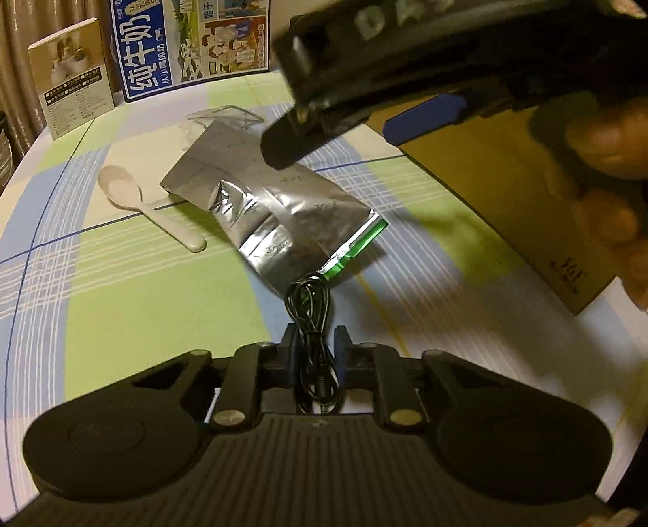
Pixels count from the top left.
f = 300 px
From where the camera stands, is point (437, 158) or point (101, 98) closer?
Point (437, 158)
Is point (214, 16) or point (348, 182) the nearer one?
Point (348, 182)
Quick one: depth of point (120, 142)?
319 mm
